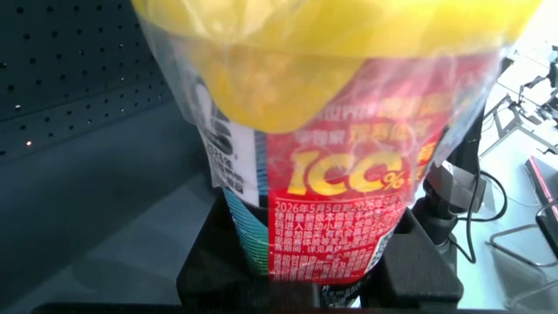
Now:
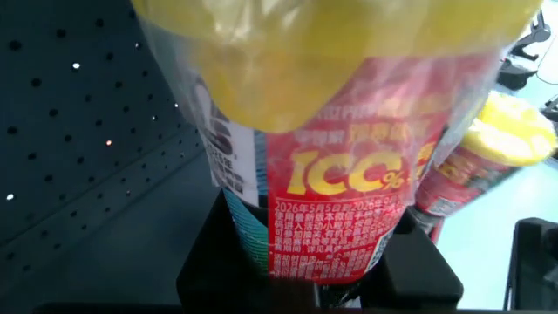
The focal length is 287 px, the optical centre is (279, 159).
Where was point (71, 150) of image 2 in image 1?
[3, 76]
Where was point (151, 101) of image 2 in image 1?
[81, 56]
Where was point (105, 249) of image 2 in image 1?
[21, 172]
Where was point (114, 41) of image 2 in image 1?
out of view
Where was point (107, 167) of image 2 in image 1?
[34, 102]
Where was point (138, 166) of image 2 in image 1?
[62, 110]
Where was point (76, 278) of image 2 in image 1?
out of view
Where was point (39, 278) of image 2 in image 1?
out of view
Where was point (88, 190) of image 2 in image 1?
[12, 117]
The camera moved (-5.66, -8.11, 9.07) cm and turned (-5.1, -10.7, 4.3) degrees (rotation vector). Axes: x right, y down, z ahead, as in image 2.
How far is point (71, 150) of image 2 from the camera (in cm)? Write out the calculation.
Same point in image 1: (3, 76)
Lens distortion: small
Corrected for the turn = (3, 76) rotated by (5.1, 10.7, -4.3) degrees = (81, 78)
Shift in y = 78 - 150 = -72 px
Pixels from centre = 78 - 159 = -81 px
Depth = (focal length * move down - pixels from centre * move ahead) / shift = (287 * (-8.11) - (-81) * 9.07) / (-72) = (-2327.57 - (-734.67)) / (-72) = -1592.9 / (-72) = 22.1 cm
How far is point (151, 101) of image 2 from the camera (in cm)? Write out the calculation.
Same point in image 1: (81, 56)
Lens distortion: small
Corrected for the turn = (81, 56) rotated by (5.1, 10.7, -4.3) degrees = (140, 51)
Shift in y = 51 - 101 = -50 px
Pixels from centre = 51 - 159 = -108 px
Depth = (focal length * move down - pixels from centre * move ahead) / shift = (287 * (-8.11) - (-108) * 9.07) / (-50) = (-2327.57 - (-979.56)) / (-50) = -1348.01 / (-50) = 27.0 cm
